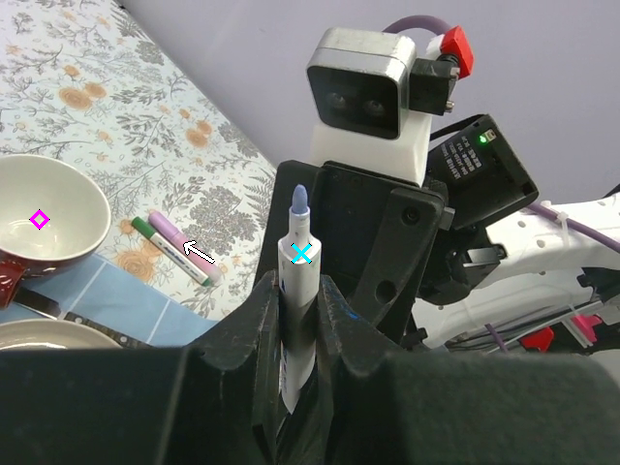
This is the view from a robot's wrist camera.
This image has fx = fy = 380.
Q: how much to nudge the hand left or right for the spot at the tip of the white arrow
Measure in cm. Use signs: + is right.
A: -14.9
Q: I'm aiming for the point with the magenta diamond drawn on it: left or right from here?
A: left
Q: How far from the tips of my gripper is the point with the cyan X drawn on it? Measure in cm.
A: 4.1
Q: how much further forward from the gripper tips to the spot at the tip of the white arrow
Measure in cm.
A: 21.9
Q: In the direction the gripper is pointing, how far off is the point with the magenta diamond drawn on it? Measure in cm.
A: 17.4
